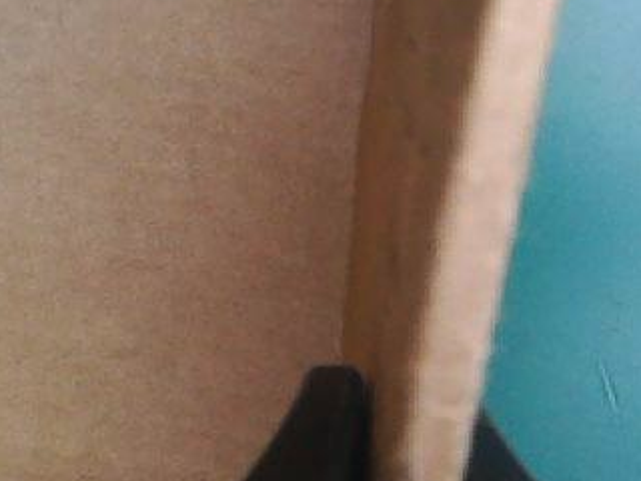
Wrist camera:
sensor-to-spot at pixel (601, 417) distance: 181 millimeters
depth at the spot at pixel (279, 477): 93 millimeters
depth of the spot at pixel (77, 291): 181 millimeters
